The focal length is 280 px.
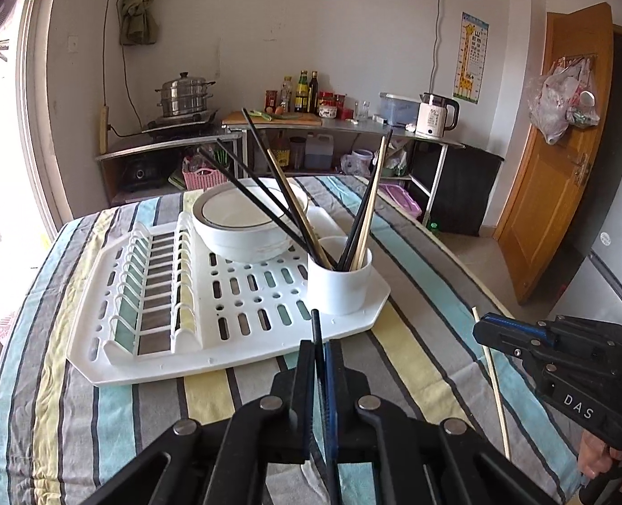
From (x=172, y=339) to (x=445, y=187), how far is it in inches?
73.72

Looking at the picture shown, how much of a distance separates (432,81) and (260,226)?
1768 mm

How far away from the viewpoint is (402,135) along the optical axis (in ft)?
3.97

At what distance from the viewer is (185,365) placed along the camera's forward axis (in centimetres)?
22.9

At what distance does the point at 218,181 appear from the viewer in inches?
48.02

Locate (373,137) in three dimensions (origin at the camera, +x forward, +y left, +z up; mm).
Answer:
(1631, -391, 732)

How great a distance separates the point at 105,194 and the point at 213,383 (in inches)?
53.20

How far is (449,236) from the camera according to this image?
1.87m

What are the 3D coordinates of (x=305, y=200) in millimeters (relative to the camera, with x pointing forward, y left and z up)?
(368, 8, 69)

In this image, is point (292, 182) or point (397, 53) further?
point (397, 53)

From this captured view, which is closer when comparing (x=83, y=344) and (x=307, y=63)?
(x=83, y=344)

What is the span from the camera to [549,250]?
1.12 metres

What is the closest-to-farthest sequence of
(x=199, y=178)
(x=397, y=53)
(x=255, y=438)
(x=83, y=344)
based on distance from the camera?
(x=255, y=438)
(x=83, y=344)
(x=199, y=178)
(x=397, y=53)

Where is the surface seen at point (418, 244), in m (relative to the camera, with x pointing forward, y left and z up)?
(0.449, -0.182, 0.016)

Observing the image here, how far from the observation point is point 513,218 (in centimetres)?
167.3

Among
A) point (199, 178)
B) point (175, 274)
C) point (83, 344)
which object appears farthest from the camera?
point (199, 178)

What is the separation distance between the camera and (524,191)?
1538 millimetres

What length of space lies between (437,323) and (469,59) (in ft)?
6.47

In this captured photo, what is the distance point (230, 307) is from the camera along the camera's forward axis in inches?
11.97

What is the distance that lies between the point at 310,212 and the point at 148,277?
0.932ft

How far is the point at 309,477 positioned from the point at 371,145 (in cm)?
176.8

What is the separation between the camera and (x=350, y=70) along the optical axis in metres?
1.37

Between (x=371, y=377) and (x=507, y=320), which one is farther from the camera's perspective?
(x=371, y=377)
